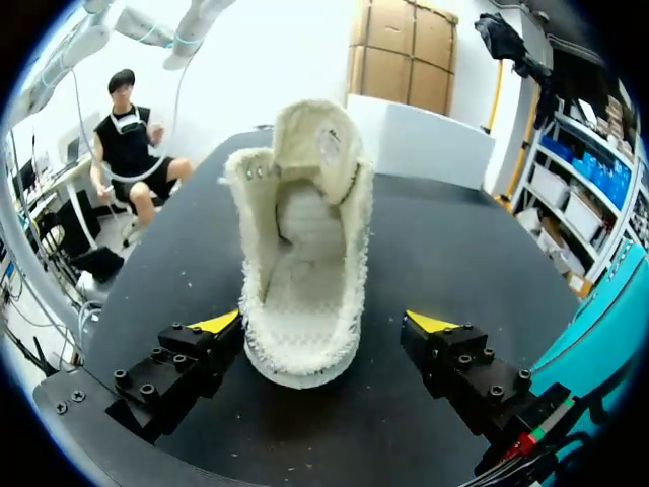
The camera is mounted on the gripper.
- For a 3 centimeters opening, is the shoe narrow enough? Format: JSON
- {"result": false}
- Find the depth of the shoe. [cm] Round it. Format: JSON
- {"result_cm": 18}
